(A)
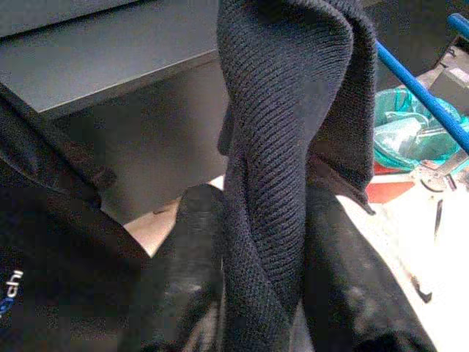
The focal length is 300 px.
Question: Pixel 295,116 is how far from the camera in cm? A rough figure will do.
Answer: approx. 7 centimeters

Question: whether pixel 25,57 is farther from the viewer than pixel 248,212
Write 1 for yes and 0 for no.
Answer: 1

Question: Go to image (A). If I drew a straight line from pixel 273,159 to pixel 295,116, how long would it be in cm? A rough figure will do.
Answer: approx. 1 centimeter

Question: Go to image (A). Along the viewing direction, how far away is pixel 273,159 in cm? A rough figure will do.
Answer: approx. 7 centimeters

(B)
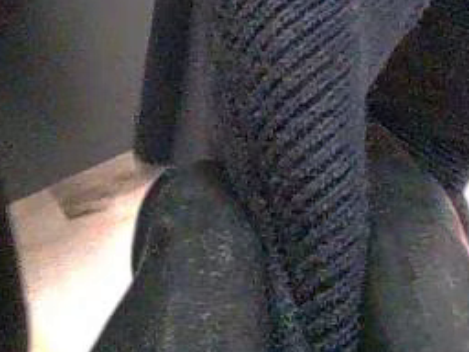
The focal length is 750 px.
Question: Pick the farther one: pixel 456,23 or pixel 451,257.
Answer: pixel 456,23

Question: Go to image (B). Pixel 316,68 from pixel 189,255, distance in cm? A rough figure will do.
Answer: approx. 2 centimeters

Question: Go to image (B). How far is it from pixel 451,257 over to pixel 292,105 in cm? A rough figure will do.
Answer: approx. 2 centimeters

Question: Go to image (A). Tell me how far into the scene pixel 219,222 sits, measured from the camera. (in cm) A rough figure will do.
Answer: approx. 7 centimeters

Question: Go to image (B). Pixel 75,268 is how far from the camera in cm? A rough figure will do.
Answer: approx. 91 centimeters

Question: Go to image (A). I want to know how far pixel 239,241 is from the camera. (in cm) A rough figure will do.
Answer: approx. 7 centimeters

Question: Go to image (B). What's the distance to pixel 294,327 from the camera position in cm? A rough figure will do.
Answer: approx. 7 centimeters

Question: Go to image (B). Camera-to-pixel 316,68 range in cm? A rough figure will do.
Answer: approx. 7 centimeters

